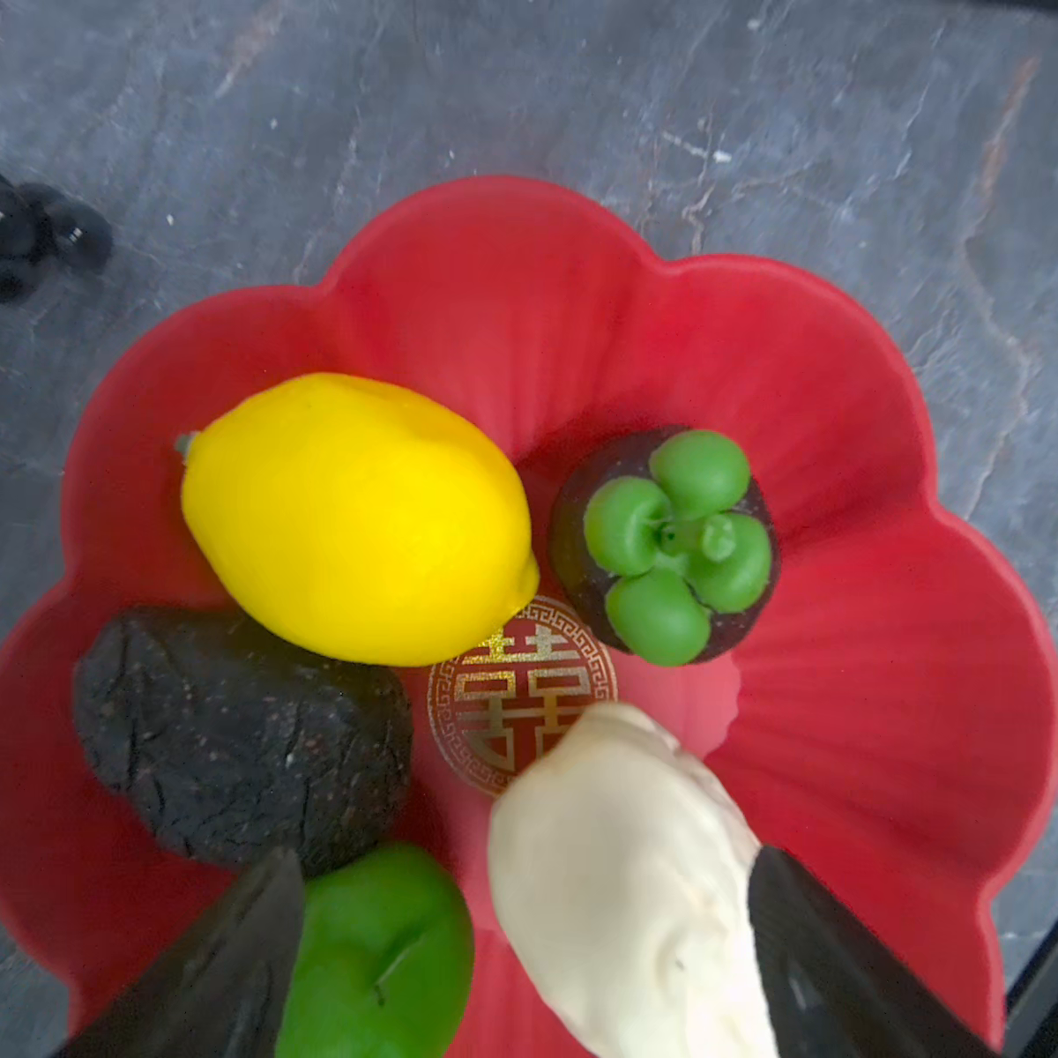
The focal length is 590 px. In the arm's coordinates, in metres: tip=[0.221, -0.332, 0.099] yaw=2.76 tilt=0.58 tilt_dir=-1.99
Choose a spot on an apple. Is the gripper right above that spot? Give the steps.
Apple: at (378, 997)
Going straight down, the gripper lands at: (524, 778)
Gap right in the picture: about -0.032 m
Gap up in the picture: about -0.040 m
Picture right, in the arm's axes = (cos(yaw), sin(yaw)) = (cos(2.76), sin(2.76)) = (-0.928, 0.372)
Picture up, in the arm's axes = (-sin(yaw), cos(yaw)) = (-0.372, -0.928)
Move = gap right * picture right + gap up * picture up = -0.032 * (-0.928, 0.372) + (-0.040) * (-0.372, -0.928) = (0.045, 0.025) m
Target = tip + move = (0.221, -0.332) + (0.045, 0.025) = (0.266, -0.307) m
Length of the move = sqrt(0.045^2 + 0.025^2) = 0.051 m
Lined up (within 0.02 m)? 0.051 >= 0.02, so no
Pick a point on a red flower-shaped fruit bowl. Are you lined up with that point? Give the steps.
Red flower-shaped fruit bowl: at (872, 725)
Going straight down, the gripper lands at: (524, 778)
Gap right in the picture: about 0.097 m
Gap up in the picture: about 0.008 m
Picture right, in the arm's axes = (cos(yaw), sin(yaw)) = (cos(2.76), sin(2.76)) = (-0.928, 0.372)
Picture up, in the arm's axes = (-sin(yaw), cos(yaw)) = (-0.372, -0.928)
Move = gap right * picture right + gap up * picture up = 0.097 * (-0.928, 0.372) + 0.008 * (-0.372, -0.928) = (-0.093, 0.029) m
Target = tip + move = (0.221, -0.332) + (-0.093, 0.029) = (0.128, -0.303) m
Length of the move = sqrt((-0.093)^2 + 0.029^2) = 0.097 m
Lined up (within 0.02 m)? 0.097 >= 0.02, so no
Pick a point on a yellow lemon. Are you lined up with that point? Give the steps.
Yellow lemon: at (354, 504)
Going straight down, the gripper lands at: (524, 778)
Gap right in the picture: about -0.037 m
Gap up in the picture: about 0.060 m
Picture right, in the arm's axes = (cos(yaw), sin(yaw)) = (cos(2.76), sin(2.76)) = (-0.928, 0.372)
Picture up, in the arm's axes = (-sin(yaw), cos(yaw)) = (-0.372, -0.928)
Move = gap right * picture right + gap up * picture up = -0.037 * (-0.928, 0.372) + 0.060 * (-0.372, -0.928) = (0.012, -0.069) m
Target = tip + move = (0.221, -0.332) + (0.012, -0.069) = (0.233, -0.401) m
Length of the move = sqrt(0.012^2 + (-0.069)^2) = 0.070 m
Lined up (within 0.02 m)? 0.070 >= 0.02, so no
